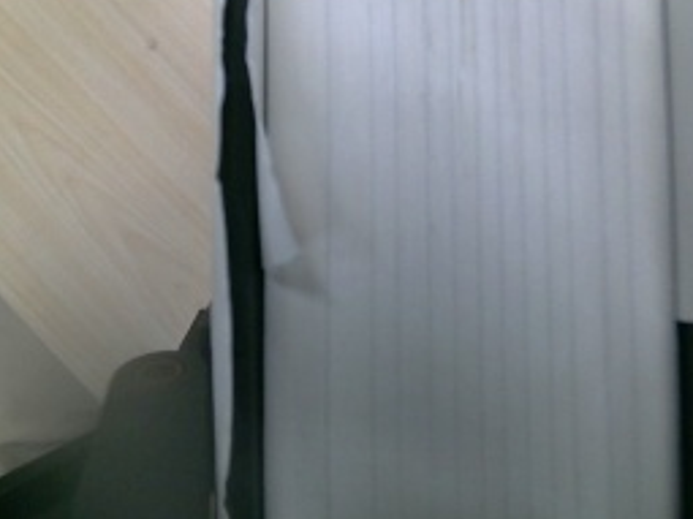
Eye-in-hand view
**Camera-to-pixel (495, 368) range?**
61mm.

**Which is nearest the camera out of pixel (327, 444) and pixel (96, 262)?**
Pixel (327, 444).

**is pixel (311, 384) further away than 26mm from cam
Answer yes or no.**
Yes.

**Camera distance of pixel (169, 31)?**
302mm.

